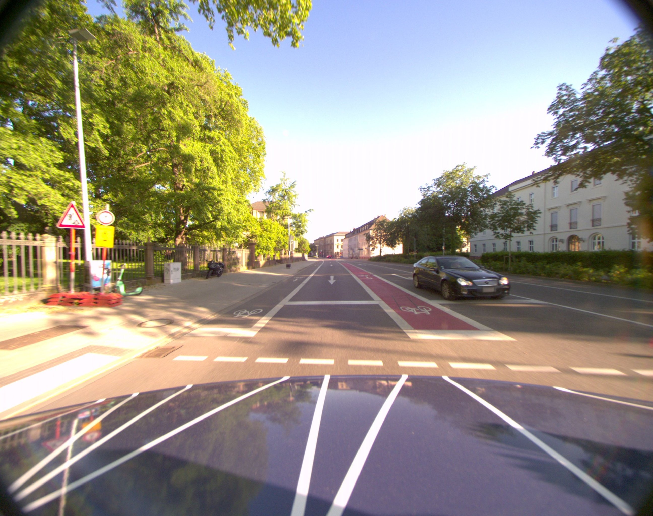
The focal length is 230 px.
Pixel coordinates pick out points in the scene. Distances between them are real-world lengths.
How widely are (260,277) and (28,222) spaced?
59.3 feet

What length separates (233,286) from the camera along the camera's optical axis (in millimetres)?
11980

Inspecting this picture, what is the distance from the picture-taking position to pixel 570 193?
107 feet

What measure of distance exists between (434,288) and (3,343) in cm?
1081

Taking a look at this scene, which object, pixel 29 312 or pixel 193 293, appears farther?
pixel 193 293

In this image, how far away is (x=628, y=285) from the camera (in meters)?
10.0

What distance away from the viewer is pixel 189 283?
40.4ft

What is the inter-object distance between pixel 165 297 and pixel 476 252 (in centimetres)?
6196

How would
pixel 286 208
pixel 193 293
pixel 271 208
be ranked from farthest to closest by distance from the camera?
pixel 271 208, pixel 286 208, pixel 193 293

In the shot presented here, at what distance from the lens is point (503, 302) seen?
7074mm

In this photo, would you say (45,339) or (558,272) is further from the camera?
(558,272)

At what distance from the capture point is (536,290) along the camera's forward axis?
31.8 ft

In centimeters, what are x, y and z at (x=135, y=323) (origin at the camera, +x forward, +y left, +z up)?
(589, 493, -161)

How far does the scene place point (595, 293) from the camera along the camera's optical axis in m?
9.17

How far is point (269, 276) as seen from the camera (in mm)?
18137

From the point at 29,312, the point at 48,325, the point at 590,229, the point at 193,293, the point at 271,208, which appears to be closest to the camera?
the point at 48,325

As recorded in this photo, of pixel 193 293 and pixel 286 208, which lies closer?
pixel 193 293

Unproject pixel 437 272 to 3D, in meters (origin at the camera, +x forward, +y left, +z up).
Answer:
(8.05, -3.84, -0.44)

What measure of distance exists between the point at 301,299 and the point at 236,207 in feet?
39.3

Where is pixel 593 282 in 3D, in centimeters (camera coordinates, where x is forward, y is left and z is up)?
(1147, -1329, -109)

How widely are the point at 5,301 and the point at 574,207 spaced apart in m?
51.1

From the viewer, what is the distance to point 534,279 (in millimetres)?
14514

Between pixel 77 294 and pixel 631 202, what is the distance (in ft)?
99.4
